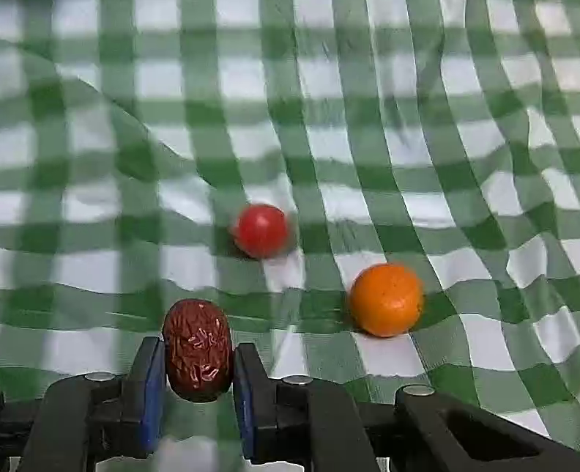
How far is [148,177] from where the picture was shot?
13.01 inches

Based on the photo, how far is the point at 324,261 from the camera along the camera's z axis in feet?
1.02

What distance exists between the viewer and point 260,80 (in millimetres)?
403

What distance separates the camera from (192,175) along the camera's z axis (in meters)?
0.34

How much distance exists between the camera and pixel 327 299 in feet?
0.94

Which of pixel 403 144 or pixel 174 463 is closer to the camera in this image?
pixel 174 463

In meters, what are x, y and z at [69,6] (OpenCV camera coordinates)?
(-0.163, -0.177, 0.368)

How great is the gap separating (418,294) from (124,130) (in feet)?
0.69

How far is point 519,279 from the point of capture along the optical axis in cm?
31.7

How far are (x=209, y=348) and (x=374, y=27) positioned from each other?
0.35 m

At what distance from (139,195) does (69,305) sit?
0.295ft

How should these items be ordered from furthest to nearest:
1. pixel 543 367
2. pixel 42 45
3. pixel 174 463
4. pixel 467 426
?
pixel 42 45, pixel 543 367, pixel 174 463, pixel 467 426

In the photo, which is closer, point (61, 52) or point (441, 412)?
point (441, 412)

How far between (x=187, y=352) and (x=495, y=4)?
1.407 feet

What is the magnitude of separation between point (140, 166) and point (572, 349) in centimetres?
28.3

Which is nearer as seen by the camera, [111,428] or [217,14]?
[111,428]

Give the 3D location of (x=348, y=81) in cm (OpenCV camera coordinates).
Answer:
(4.7, -11.7, 40.9)

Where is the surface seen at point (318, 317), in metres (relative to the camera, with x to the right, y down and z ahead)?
(0.015, 0.041, 0.277)

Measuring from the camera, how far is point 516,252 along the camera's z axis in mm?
332

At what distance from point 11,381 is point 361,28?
1.148 ft

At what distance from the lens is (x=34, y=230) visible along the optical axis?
0.973ft

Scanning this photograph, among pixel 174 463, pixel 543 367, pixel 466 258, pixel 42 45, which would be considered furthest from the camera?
pixel 42 45

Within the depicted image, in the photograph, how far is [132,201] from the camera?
1.050ft
